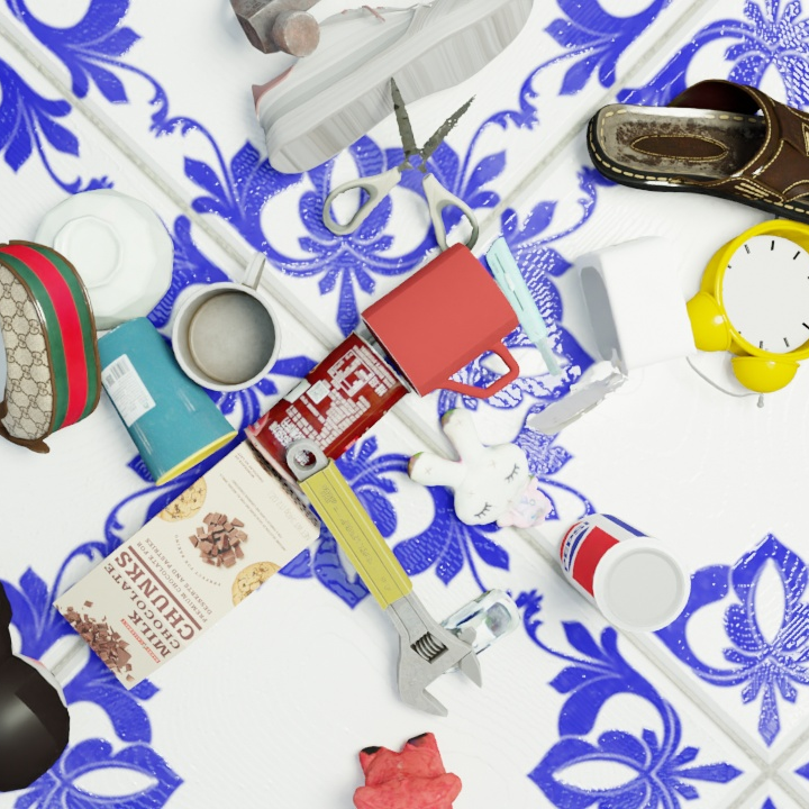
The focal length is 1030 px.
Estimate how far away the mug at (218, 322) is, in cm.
82.7
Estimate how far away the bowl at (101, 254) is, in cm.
83.0
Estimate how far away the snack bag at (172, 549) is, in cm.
83.9
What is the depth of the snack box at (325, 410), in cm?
83.1
